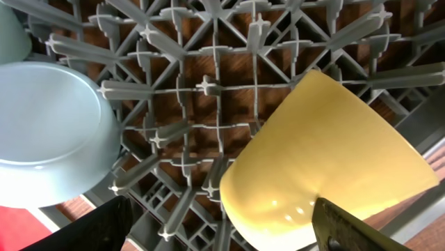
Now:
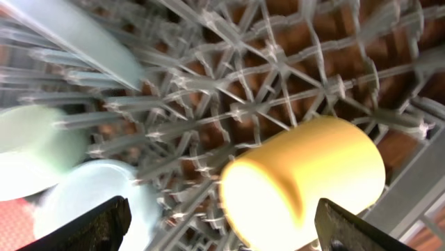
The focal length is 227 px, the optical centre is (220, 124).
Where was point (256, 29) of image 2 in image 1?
out of view
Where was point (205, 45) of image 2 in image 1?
out of view
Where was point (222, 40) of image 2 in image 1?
out of view
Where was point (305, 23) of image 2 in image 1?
out of view
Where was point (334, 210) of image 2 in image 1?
on the gripper
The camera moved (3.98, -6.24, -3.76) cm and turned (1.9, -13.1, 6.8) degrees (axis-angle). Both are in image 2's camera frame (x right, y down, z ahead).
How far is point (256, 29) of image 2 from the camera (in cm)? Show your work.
In image 1: out of view, so can't triangulate
Depth by eye: about 23.6 cm
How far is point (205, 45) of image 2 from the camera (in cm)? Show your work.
In image 1: out of view, so can't triangulate
Depth by eye: about 25.3 cm
